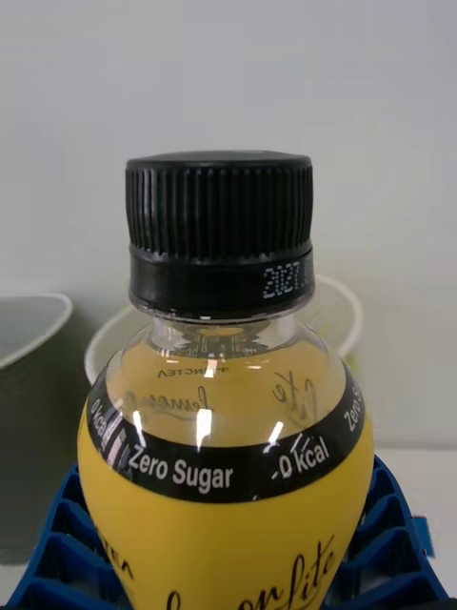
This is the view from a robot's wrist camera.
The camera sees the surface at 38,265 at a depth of 0.42 m.
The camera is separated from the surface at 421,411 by 0.41 m.
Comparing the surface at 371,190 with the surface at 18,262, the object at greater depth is the surface at 18,262.
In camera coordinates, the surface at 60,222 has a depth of 0.39 m.
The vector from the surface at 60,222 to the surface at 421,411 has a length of 0.44 m.
